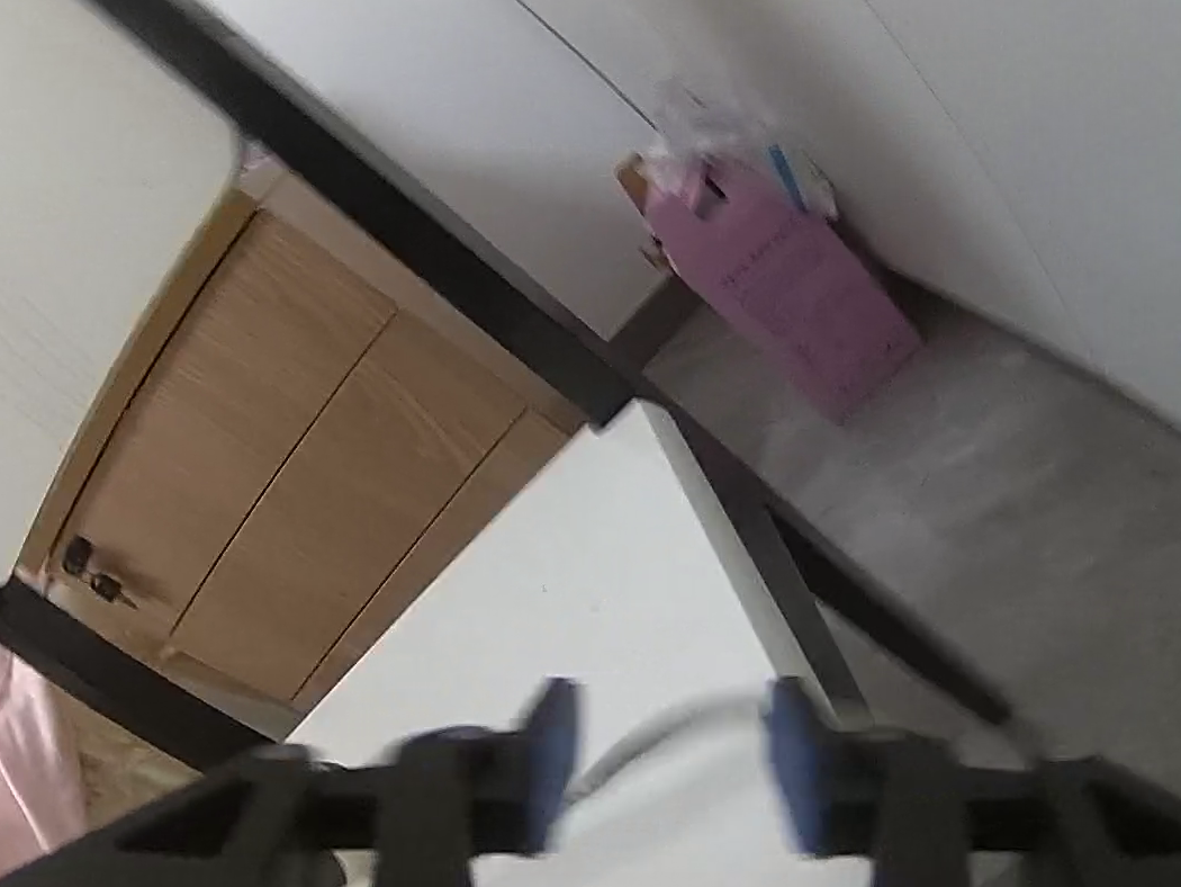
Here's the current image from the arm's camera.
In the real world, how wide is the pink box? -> Something like 13.2 centimeters.
